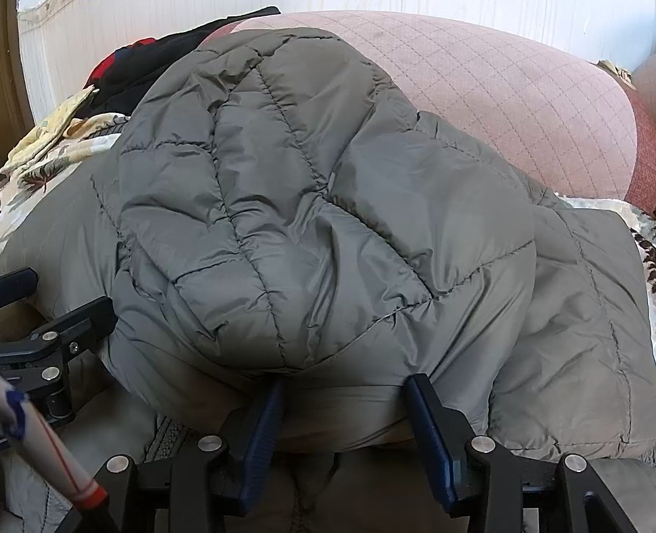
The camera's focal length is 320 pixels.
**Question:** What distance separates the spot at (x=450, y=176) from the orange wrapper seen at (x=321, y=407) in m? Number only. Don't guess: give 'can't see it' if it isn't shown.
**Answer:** can't see it

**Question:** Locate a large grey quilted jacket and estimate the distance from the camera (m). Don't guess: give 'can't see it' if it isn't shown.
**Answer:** (x=324, y=197), 0.131 m

